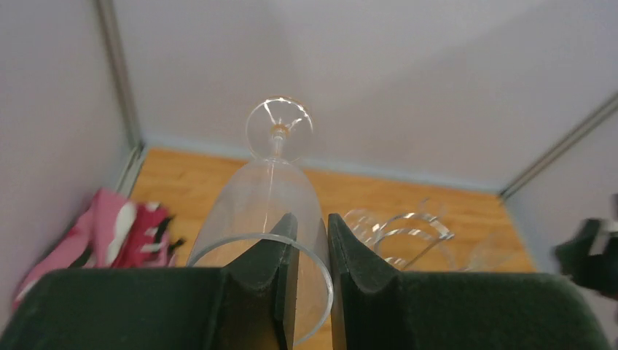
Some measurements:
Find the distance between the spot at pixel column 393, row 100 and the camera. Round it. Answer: 80 cm.
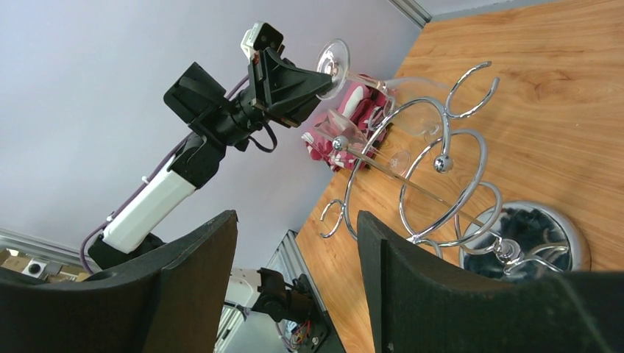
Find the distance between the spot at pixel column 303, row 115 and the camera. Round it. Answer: 41 cm.
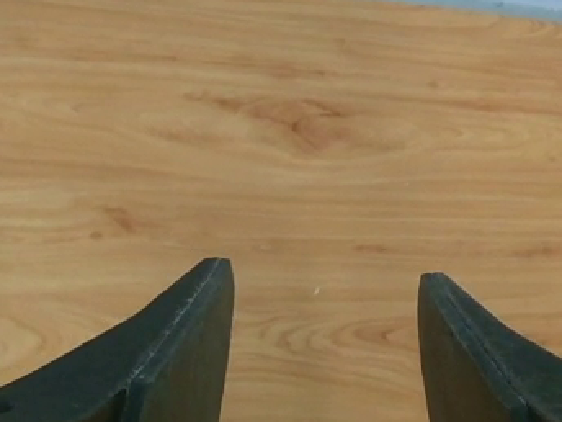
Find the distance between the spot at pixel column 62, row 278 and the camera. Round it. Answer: 47 cm.
